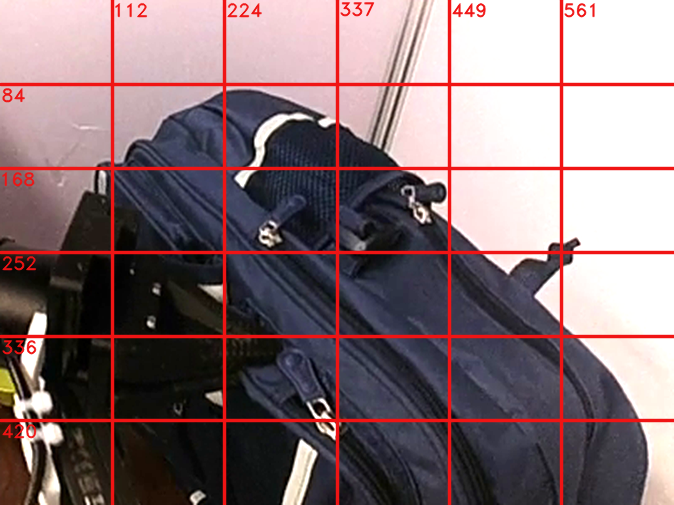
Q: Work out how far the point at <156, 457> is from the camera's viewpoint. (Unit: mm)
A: ~535 millimetres.
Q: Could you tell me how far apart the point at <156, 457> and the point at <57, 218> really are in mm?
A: ~383 millimetres.
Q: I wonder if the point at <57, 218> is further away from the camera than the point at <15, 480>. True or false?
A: True.
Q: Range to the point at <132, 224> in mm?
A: ~233 millimetres.
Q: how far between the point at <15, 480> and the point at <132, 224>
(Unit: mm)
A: ~389 millimetres.
